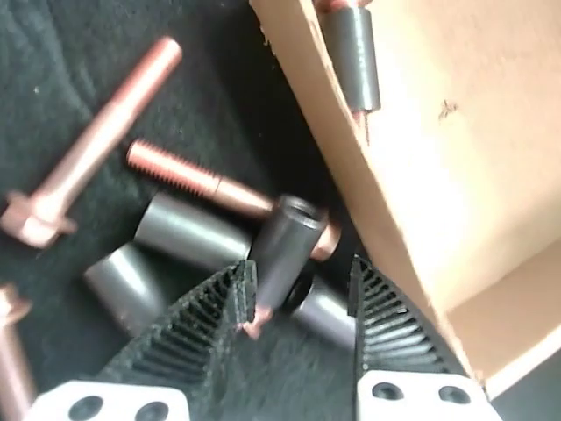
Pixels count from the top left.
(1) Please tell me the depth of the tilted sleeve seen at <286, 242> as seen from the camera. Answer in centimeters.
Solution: 11.6
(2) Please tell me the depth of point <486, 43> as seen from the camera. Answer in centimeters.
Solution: 15.5
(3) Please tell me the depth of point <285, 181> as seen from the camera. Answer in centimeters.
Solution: 13.9
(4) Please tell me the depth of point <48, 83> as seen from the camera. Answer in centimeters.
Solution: 11.7
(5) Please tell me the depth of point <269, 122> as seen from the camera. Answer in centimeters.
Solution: 13.6
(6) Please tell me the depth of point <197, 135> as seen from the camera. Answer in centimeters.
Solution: 13.0
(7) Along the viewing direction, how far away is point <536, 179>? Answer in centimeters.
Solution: 16.6
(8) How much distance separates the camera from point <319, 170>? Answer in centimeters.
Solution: 14.2
